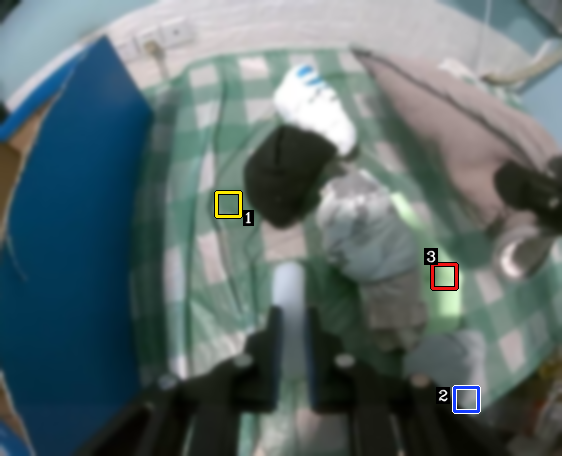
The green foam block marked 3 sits 0.16 m from the camera.
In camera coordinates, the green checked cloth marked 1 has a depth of 0.17 m.
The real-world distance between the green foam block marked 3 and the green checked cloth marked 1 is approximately 0.18 m.
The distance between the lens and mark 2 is 0.08 m.
